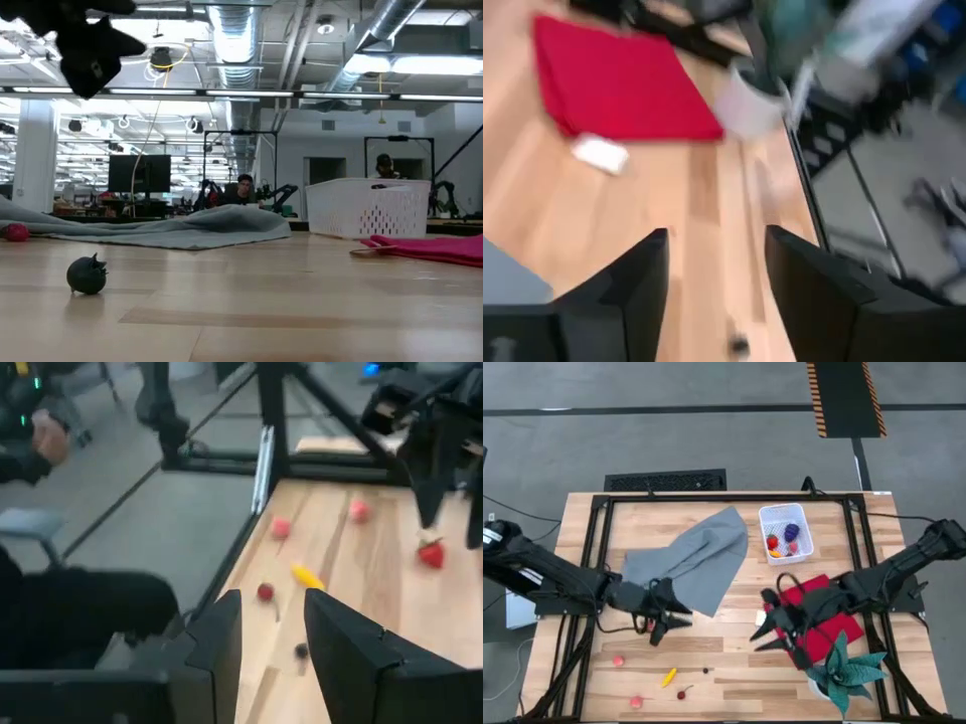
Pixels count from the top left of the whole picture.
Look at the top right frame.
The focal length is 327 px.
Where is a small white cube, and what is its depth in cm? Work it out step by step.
Pixel: (600, 154)
Endpoints: (575, 141), (626, 164)
Apparent span = √((626 − 575)² + (164 − 141)²) = 56 px
True span ≈ 5.8 cm
Depth = focal length × true span ÷ apparent span = 327 × 5.8 ÷ 56 = 33.9 cm
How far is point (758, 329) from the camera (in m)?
0.301
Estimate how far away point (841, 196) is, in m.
2.163
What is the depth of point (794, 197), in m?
0.454
